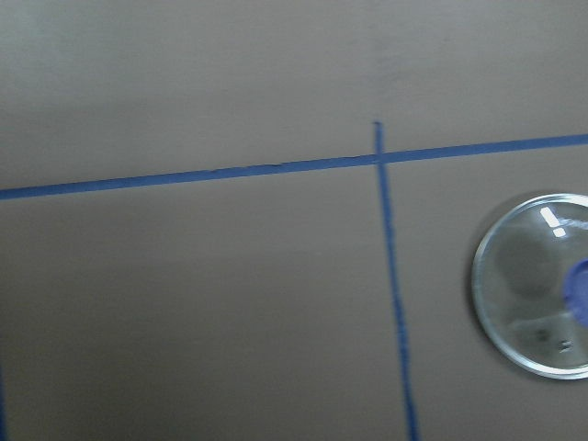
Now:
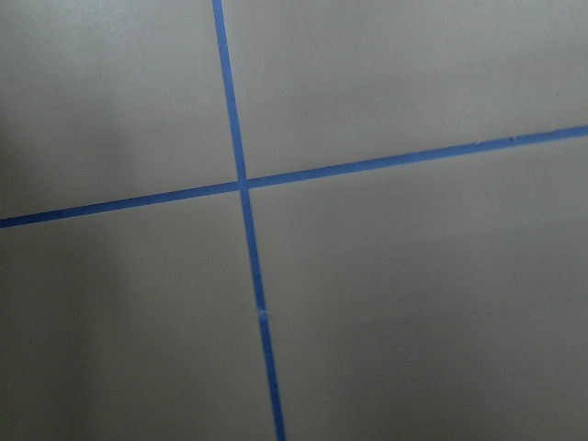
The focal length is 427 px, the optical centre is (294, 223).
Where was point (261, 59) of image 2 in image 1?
[5, 68]
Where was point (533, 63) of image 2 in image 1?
[268, 97]
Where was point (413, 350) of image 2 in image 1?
[137, 376]
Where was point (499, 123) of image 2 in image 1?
[233, 152]
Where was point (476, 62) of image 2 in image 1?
[215, 91]
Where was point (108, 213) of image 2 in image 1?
out of view
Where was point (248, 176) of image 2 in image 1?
out of view
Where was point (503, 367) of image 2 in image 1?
[223, 394]
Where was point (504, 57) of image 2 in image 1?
[242, 88]
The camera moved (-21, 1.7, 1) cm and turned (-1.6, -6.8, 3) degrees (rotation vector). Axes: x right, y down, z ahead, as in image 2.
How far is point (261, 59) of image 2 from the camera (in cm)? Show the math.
Same point in image 1: (5, 68)
Lens distortion: small
With the camera's turn undone = (5, 68) rotated by (1.6, 6.8, -3) degrees = (64, 79)
Shift in x = 64 − 261 = -197 px
Pixels from centre = 64 − 294 = -230 px
Depth = (focal length × move right − pixels from centre × move ahead) ÷ shift = (427 × (-21) − (-230) × 1) ÷ (-197) = (-8967 − (-230)) ÷ (-197) = -8737 ÷ (-197) = 44.4 cm
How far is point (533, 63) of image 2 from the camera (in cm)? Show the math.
Same point in image 1: (268, 97)
Lens distortion: small
With the camera's turn undone = (268, 97) rotated by (1.6, 6.8, -3) degrees = (312, 84)
Shift in x = 312 − 533 = -221 px
Pixels from centre = 312 − 294 = 18 px
Depth = (focal length × move right − pixels from centre × move ahead) ÷ shift = (427 × (-21) − 18 × 1) ÷ (-221) = (-8967 − 18) ÷ (-221) = -8985 ÷ (-221) = 40.7 cm
